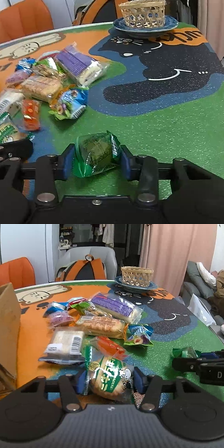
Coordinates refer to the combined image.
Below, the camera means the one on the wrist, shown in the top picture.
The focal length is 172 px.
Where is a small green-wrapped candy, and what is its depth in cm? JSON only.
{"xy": [95, 155], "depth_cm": 12.5}
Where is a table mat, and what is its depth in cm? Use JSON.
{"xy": [172, 139], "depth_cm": 16.9}
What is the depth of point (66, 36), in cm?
48.7
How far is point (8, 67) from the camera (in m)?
0.416
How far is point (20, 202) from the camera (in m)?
0.049
